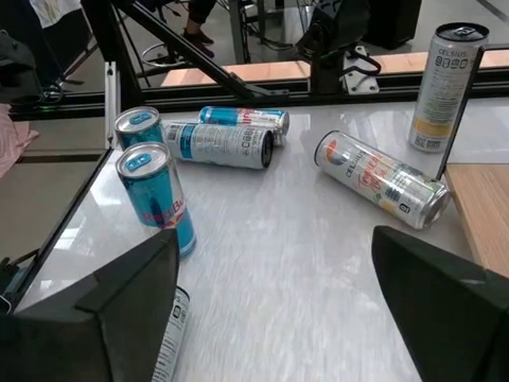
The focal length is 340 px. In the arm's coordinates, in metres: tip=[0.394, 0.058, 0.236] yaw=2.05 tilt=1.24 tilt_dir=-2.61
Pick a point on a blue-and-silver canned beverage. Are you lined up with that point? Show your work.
Blue-and-silver canned beverage: at (145, 165)
Going straight down, the gripper lands: below the image
Error right in the image ≈ -0.113 m
Error up in the image ≈ 0.186 m
Image right, in the arm's axes = (cos(yaw), sin(yaw)) = (cos(2.05), sin(2.05)) = (-0.461, 0.887)
Image up, in the arm's axes = (-sin(yaw), cos(yaw)) = (-0.887, -0.461)
Move = error right × image right + error up × image up = -0.113 × (-0.461, 0.887) + 0.186 × (-0.887, -0.461) = (-0.113, -0.186) m
Target = tip + move = (0.394, 0.058) + (-0.113, -0.186) = (0.281, -0.128) m
Length of the move = √((-0.113)² + (-0.186)²) = 0.218 m
Lined up (within 0.02 m)? 0.218 ≥ 0.02, so no
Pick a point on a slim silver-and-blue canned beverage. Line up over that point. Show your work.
Slim silver-and-blue canned beverage: at (139, 121)
Going straight down, the gripper lands: below the image
Error right in the image ≈ -0.137 m
Error up in the image ≈ 0.264 m
Image right, in the arm's axes = (cos(yaw), sin(yaw)) = (cos(2.05), sin(2.05)) = (-0.461, 0.887)
Image up, in the arm's axes = (-sin(yaw), cos(yaw)) = (-0.887, -0.461)
Move = error right × image right + error up × image up = -0.137 × (-0.461, 0.887) + 0.264 × (-0.887, -0.461) = (-0.171, -0.243) m
Target = tip + move = (0.394, 0.058) + (-0.171, -0.243) = (0.223, -0.185) m
Length of the move = √((-0.171)² + (-0.243)²) = 0.297 m
Lined up before the move (within 0.02 m)? 0.297 ≥ 0.02, so no
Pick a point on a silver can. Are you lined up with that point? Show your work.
Silver can: at (386, 180)
Going straight down, the gripper lands: below the image
Error right in the image ≈ 0.127 m
Error up in the image ≈ 0.227 m
Image right, in the arm's axes = (cos(yaw), sin(yaw)) = (cos(2.05), sin(2.05)) = (-0.461, 0.887)
Image up, in the arm's axes = (-sin(yaw), cos(yaw)) = (-0.887, -0.461)
Move = error right × image right + error up × image up = 0.127 × (-0.461, 0.887) + 0.227 × (-0.887, -0.461) = (-0.260, 0.008) m
Target = tip + move = (0.394, 0.058) + (-0.260, 0.008) = (0.134, 0.066) m
Length of the move = √((-0.260)² + 0.008²) = 0.260 m
Lined up (within 0.02 m)? 0.260 ≥ 0.02, so no
